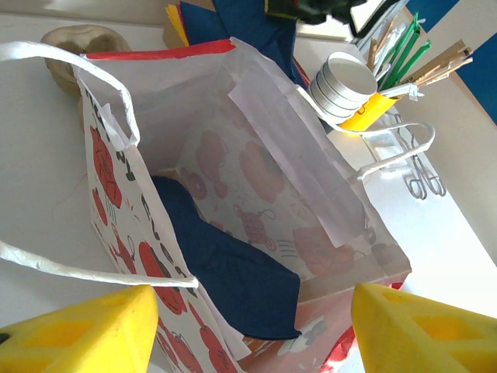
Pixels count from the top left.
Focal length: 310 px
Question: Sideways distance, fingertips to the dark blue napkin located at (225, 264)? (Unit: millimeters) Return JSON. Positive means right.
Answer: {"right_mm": -22}

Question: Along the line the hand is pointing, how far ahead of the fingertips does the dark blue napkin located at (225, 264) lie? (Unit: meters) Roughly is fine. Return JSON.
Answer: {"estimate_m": 0.13}

